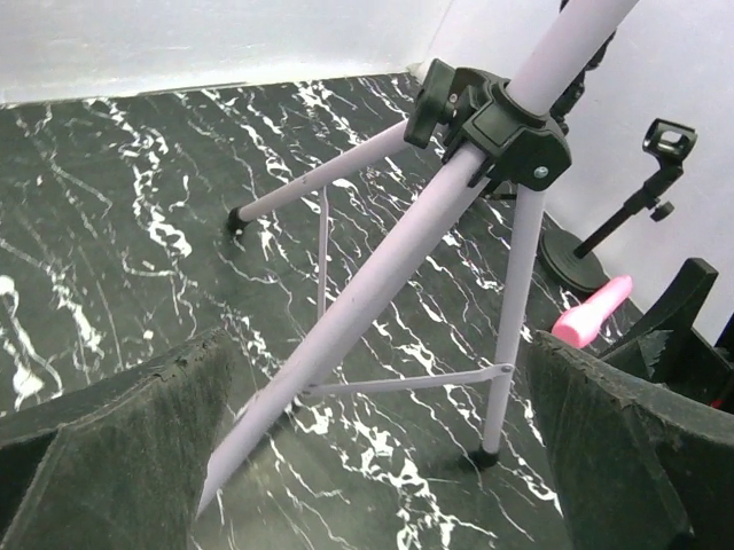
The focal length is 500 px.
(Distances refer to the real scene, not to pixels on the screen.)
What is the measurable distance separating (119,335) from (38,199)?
13.8cm

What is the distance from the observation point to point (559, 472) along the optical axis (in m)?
0.12

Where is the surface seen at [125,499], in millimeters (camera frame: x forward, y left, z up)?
(90, 43, -40)

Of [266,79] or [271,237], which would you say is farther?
[266,79]

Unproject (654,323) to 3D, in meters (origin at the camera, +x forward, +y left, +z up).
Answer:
(0.333, -0.199, -0.034)

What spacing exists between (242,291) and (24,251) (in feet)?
0.53

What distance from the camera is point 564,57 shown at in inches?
7.02

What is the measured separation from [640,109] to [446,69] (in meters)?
0.60

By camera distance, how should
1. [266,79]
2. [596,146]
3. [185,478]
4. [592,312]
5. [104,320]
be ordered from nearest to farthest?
[185,478] < [104,320] < [592,312] < [266,79] < [596,146]

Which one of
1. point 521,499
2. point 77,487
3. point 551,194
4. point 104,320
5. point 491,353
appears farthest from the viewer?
point 551,194

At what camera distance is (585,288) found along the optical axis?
654 mm

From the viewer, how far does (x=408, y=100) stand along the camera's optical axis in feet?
2.57

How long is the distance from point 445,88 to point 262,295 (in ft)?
0.94

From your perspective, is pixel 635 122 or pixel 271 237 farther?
pixel 635 122

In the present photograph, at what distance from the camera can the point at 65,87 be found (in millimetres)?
483

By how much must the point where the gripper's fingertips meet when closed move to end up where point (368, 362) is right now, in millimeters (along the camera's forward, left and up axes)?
(297, 2, -60)

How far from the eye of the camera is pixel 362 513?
0.36 meters

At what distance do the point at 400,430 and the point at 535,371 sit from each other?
297 millimetres

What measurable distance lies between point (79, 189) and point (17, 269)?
9.3 cm

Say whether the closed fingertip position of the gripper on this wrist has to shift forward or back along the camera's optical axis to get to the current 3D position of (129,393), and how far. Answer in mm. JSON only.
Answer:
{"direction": "back", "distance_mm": 55}

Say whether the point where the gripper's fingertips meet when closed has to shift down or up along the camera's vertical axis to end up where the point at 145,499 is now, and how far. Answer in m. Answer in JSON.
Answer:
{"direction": "down", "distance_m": 0.024}

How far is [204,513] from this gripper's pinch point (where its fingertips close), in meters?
0.24

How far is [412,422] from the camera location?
0.43m

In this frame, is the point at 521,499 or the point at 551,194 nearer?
the point at 521,499

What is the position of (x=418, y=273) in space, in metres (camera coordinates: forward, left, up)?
(0.547, -0.057, 0.002)

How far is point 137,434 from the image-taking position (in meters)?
0.09

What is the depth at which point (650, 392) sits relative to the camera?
0.09 metres
